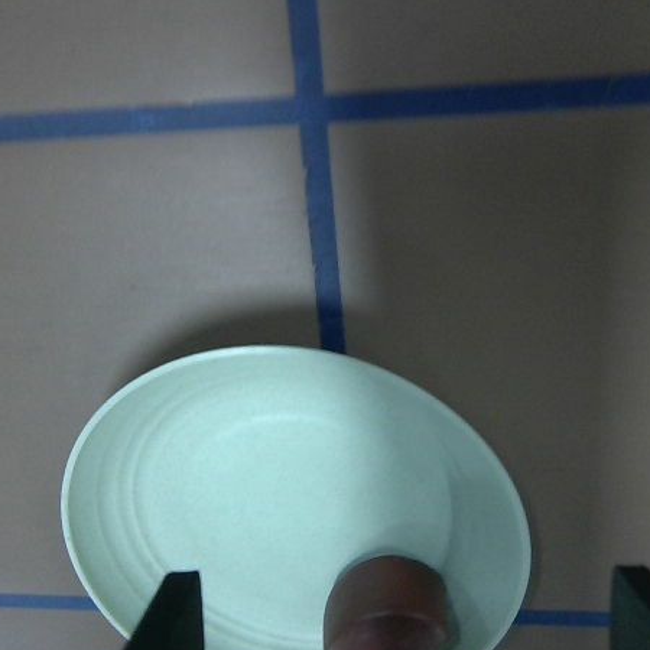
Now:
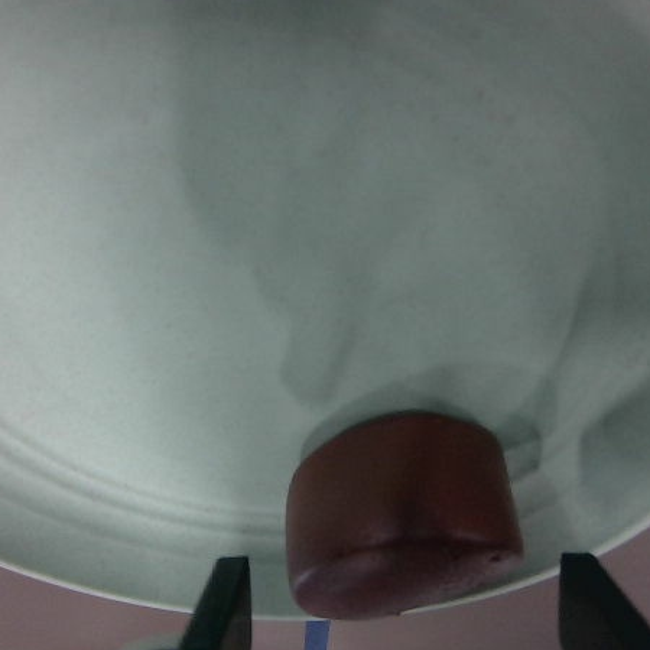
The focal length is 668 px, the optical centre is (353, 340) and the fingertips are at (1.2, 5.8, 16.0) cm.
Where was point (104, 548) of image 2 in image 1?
out of view
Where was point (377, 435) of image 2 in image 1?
[371, 563]
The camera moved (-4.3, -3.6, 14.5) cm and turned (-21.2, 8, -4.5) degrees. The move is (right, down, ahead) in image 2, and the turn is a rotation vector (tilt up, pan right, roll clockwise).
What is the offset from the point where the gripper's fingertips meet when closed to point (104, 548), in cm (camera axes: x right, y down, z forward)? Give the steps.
Same point in image 1: out of view, so can't triangulate
Depth by eye ≈ 19.5 cm
Right of the camera = (x - centre x) × depth / focal length = (104 - 353) × 19.5 / 668 = -7.3 cm
Down from the camera = (y - centre y) × depth / focal length = (548 - 340) × 19.5 / 668 = 6.1 cm
From the fingertips = (right, down, depth) - fingertips = (-7.3, 6.1, 19.5) - (1.2, 5.8, 16.0) = (-8.5, 0.3, 3.5) cm
Between the fingers? no
